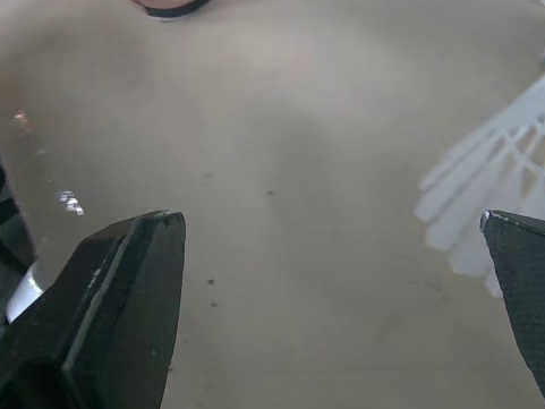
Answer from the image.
distance from camera to the surface at <386, 98>	15.6 centimetres
distance camera to the surface at <244, 74>	18.7 centimetres
the surface at <264, 94> or the surface at <329, 222> in front	The surface at <329, 222>
Distance (the surface at <338, 121>, the surface at <329, 222>)	4.0 centimetres
closest between the surface at <541, 298> and the surface at <214, 135>	The surface at <541, 298>
the surface at <338, 121> depth value	15.9 centimetres
